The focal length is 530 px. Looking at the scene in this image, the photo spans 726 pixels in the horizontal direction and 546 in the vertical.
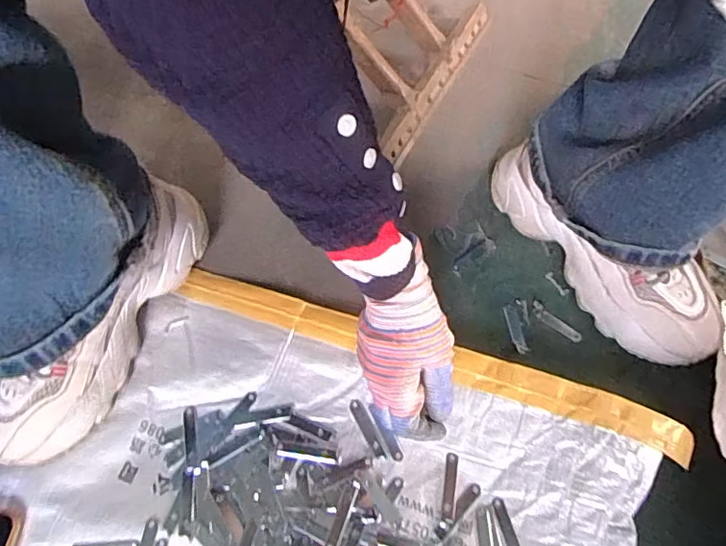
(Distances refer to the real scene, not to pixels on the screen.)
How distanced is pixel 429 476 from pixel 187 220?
0.989 feet

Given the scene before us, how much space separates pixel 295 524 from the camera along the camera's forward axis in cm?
41.1

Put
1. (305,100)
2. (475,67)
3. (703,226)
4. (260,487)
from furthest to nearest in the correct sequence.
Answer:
(475,67), (260,487), (703,226), (305,100)

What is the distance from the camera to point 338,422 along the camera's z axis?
45.1cm

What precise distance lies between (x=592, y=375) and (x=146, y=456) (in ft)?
1.270

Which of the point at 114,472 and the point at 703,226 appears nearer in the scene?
the point at 703,226

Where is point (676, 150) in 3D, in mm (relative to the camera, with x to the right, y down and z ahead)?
(206, -80, 351)

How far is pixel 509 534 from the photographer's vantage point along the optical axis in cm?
41.3

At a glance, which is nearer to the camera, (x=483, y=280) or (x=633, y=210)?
(x=633, y=210)

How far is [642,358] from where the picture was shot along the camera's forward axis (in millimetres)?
477

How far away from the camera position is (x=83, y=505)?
41.5cm

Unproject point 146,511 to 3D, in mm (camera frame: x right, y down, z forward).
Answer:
(-168, 185, 414)

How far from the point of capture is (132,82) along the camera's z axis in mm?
604

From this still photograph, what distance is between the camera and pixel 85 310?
0.341 metres

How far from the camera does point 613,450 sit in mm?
414

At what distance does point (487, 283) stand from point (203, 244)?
0.274 meters

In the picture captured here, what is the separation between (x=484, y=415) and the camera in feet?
1.456

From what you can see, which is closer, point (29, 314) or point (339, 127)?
point (339, 127)

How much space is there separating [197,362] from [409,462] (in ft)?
0.660

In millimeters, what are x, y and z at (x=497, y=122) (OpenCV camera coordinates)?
(157, -175, 623)

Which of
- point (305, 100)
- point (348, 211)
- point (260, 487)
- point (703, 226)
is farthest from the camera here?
point (260, 487)

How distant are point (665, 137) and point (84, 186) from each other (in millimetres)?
368

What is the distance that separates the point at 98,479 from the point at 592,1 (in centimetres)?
82.4
